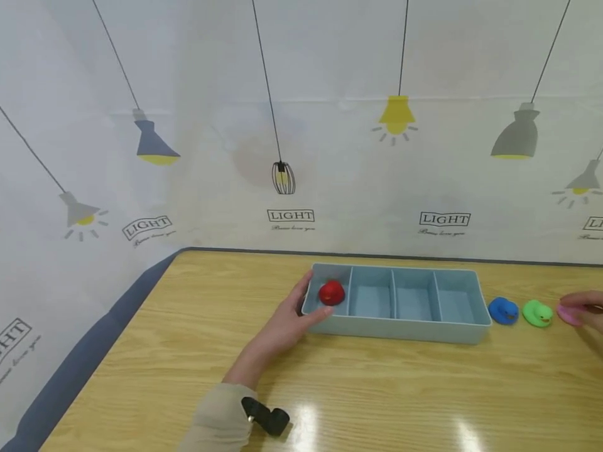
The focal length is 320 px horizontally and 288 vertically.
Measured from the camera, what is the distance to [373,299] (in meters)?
0.572

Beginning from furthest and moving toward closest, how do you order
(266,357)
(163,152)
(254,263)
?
(254,263) → (163,152) → (266,357)

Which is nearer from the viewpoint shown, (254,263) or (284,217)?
(284,217)

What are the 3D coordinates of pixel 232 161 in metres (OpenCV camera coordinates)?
(-0.116, -0.123, 0.560)

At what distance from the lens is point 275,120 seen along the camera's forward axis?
504mm

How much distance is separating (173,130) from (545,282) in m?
0.735

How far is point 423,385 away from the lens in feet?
1.454

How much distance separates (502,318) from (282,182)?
45.4 centimetres

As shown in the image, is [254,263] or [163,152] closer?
[163,152]

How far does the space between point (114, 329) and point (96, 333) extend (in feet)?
0.083

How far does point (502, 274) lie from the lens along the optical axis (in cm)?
59.2

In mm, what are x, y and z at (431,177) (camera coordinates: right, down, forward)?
(221, -92, 517)

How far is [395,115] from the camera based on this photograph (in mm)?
461

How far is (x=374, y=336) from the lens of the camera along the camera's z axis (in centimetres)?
51.2

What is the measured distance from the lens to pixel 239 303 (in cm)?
61.7

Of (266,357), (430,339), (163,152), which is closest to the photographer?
(266,357)

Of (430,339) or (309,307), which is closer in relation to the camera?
(430,339)

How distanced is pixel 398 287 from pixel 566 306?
27.8 centimetres

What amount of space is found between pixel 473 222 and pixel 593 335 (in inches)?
10.64

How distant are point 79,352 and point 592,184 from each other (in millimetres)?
893

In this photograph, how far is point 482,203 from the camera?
0.528m

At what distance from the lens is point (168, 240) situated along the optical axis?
2.301 feet

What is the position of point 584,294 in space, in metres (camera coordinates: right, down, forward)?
(0.438, 0.119, 0.442)
